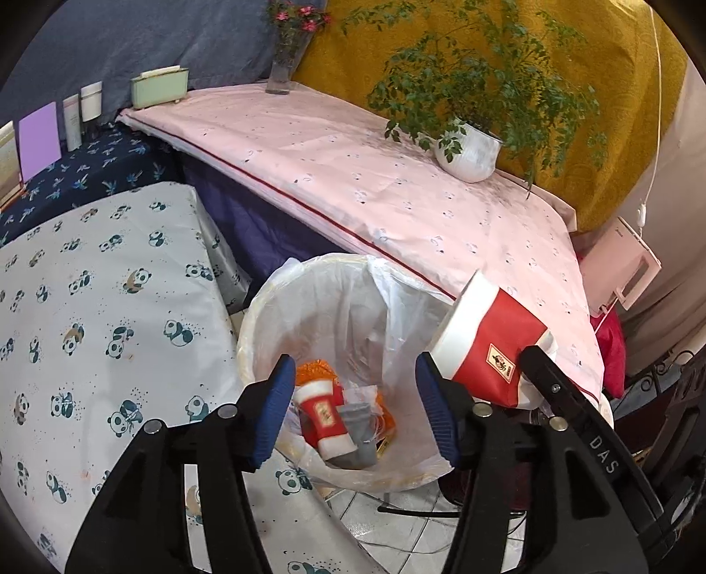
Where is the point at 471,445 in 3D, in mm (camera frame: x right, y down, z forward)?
(34, 45, 63)

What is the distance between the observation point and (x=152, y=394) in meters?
0.164

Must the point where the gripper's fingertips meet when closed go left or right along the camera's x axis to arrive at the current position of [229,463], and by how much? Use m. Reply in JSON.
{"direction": "left", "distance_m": 0.031}

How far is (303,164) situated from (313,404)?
1.121 feet

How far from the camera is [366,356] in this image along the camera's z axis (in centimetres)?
40.9

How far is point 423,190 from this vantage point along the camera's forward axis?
0.472 metres

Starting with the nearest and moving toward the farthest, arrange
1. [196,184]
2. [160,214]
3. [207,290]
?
[207,290]
[160,214]
[196,184]

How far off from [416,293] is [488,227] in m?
0.248

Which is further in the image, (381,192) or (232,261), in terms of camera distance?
(232,261)

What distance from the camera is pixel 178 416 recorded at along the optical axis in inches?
6.36

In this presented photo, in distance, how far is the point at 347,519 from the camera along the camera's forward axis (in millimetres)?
650

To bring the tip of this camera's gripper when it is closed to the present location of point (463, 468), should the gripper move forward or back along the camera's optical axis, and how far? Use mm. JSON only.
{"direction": "back", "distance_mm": 69}

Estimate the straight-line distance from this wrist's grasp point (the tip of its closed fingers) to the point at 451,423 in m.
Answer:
0.066

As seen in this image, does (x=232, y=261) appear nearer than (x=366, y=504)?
Yes

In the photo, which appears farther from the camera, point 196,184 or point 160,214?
point 196,184

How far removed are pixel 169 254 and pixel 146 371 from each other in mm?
147

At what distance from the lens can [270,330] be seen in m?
0.274

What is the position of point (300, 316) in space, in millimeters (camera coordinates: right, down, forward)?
(-68, 38, 341)

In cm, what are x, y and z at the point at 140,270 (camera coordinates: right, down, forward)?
(-23.8, -1.8, 23.3)

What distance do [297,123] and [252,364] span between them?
598 mm

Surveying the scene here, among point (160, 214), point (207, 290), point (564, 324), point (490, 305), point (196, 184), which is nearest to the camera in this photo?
point (490, 305)

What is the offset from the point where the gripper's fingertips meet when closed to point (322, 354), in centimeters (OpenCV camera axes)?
(-5.0, 7.3, 29.2)

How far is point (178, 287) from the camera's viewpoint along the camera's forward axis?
0.784 ft

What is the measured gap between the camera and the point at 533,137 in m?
0.398

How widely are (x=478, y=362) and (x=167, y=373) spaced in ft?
0.767

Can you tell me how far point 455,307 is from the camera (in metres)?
0.155

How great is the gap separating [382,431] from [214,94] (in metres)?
1.060
